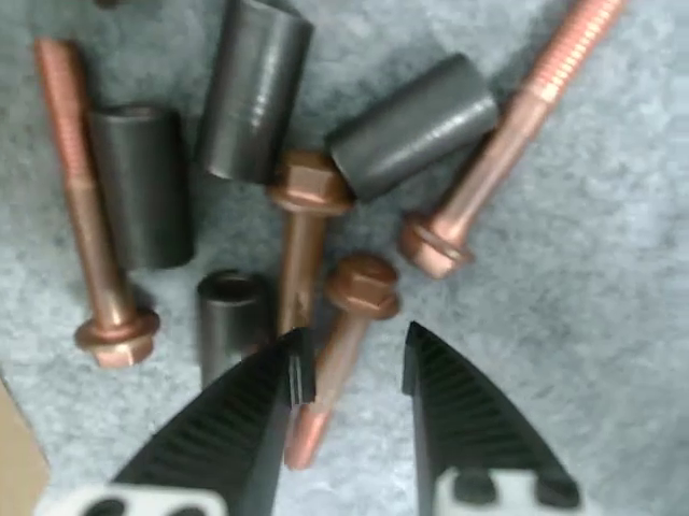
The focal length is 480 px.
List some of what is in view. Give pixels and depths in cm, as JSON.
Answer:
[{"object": "bolts", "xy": [307, 230], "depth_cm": 11.3}, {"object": "sleeves", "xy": [256, 90], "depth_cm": 9.7}]

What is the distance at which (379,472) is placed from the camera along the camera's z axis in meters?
0.165

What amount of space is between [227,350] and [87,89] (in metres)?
0.068

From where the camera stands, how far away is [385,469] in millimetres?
164

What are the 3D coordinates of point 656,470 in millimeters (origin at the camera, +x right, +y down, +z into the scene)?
(110, 75, 171)

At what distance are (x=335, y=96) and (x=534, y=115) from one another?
45mm

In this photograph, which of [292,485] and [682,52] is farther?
[292,485]

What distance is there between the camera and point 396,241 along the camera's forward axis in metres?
0.129

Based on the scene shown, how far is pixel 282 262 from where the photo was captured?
121 mm

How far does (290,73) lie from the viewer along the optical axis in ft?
0.320

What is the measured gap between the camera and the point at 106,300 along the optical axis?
0.119m

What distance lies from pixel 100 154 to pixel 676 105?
13.3 cm

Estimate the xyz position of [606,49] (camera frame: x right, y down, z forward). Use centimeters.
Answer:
(6.1, -4.8, 11.2)

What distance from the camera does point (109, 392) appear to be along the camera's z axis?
145 millimetres

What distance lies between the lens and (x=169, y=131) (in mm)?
106

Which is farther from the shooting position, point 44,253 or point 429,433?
point 44,253

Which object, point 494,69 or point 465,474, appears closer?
point 465,474
